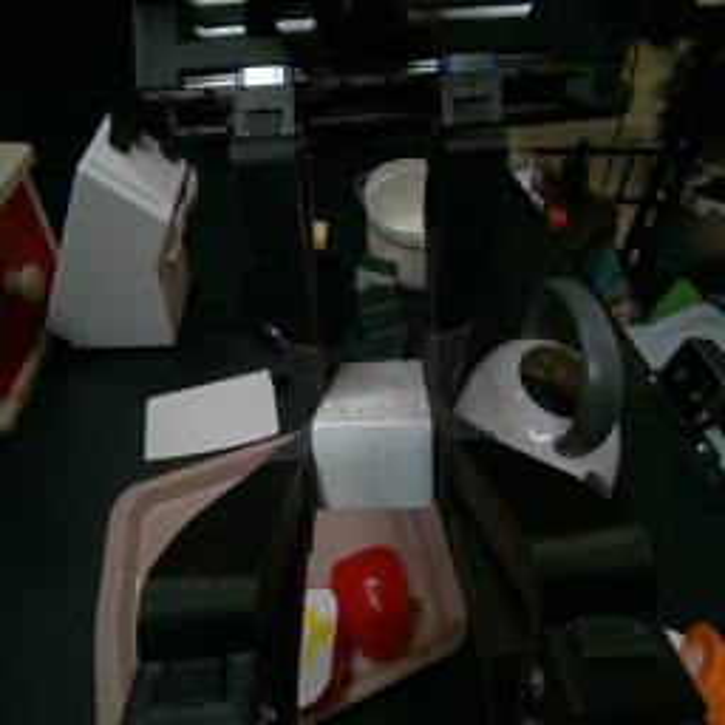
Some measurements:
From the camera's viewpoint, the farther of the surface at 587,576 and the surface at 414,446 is the surface at 414,446.
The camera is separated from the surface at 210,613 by 0.069 m.
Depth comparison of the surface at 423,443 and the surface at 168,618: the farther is the surface at 423,443.
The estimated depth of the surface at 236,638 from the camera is 0.069 m.
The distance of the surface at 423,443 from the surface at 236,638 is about 0.067 m.
